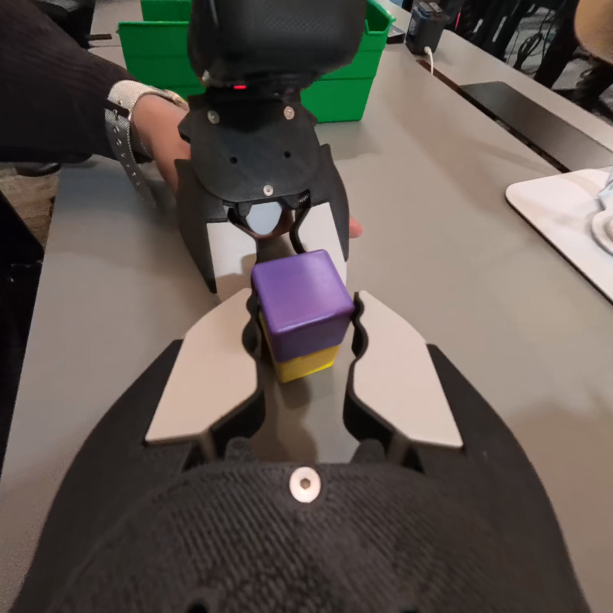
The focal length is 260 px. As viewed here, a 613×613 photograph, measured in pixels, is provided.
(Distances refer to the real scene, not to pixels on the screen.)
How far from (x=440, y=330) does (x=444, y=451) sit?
0.549 feet

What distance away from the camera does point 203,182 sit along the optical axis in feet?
0.44

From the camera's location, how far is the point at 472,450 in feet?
0.20

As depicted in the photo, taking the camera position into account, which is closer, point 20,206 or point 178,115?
point 178,115

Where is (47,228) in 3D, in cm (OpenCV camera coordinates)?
(-115.9, -35.0, 114.9)

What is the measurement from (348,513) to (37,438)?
0.21 meters

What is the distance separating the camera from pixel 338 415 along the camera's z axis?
0.17 metres

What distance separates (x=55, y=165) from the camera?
132.7 centimetres

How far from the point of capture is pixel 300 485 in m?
0.05

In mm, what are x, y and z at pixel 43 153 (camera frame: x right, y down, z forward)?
(-242, -140, 236)

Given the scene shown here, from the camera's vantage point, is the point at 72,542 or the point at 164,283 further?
the point at 164,283

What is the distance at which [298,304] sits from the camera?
0.12 m

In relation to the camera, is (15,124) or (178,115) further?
(15,124)

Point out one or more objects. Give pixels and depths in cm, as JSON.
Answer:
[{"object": "purple cube", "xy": [300, 303], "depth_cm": 11.9}, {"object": "grey table", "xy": [431, 265], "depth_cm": 24.4}, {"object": "green bin", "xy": [159, 56], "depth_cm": 26.0}, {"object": "yellow cube", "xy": [306, 365], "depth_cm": 15.8}, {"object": "white board", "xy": [557, 212], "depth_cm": 28.4}]

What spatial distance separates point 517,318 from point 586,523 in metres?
0.14

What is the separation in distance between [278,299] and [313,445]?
4.07 inches

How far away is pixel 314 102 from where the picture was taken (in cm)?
33.3

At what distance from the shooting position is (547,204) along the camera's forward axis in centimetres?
29.0
